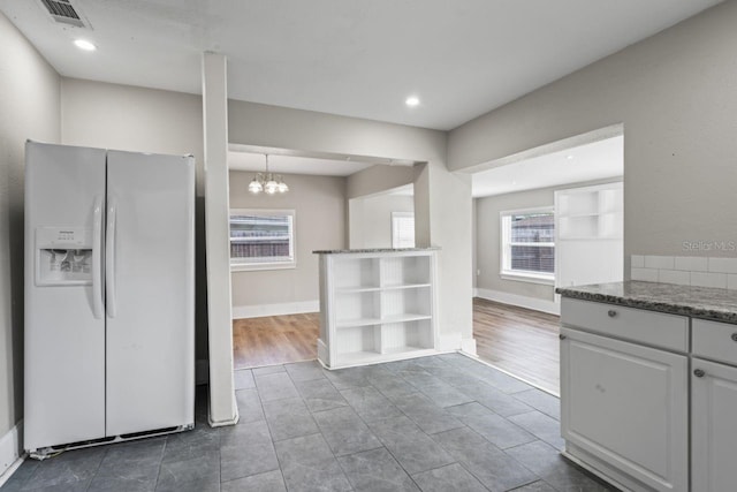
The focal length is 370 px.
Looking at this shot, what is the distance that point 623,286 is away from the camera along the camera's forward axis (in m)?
2.16

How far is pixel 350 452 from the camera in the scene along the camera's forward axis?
2.17m

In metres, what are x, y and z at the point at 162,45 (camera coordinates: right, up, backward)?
(-1.32, 1.29, -2.39)

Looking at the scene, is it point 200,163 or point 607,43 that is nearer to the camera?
point 607,43

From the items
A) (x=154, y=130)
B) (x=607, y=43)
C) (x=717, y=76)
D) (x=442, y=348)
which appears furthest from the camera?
(x=442, y=348)

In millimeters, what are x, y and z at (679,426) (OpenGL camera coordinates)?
(1298, -754, -1552)

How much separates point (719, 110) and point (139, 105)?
3.90 metres

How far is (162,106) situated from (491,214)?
24.0 ft

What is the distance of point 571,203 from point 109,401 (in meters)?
7.24

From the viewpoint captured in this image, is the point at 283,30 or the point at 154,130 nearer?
the point at 283,30

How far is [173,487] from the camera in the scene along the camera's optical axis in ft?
6.10

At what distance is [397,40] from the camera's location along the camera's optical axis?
236cm

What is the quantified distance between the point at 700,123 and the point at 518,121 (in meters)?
1.40

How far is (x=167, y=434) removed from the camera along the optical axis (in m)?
2.39

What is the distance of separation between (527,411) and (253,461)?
73.2 inches

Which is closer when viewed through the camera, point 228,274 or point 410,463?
point 410,463

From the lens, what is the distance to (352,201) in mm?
7004

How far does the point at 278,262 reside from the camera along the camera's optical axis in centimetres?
677

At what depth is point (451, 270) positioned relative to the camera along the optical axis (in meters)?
4.23

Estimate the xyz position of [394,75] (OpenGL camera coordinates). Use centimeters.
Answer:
(20, 130, -284)

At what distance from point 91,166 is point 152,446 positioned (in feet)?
5.67

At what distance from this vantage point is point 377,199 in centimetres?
759

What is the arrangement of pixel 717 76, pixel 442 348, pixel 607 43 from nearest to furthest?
pixel 717 76
pixel 607 43
pixel 442 348
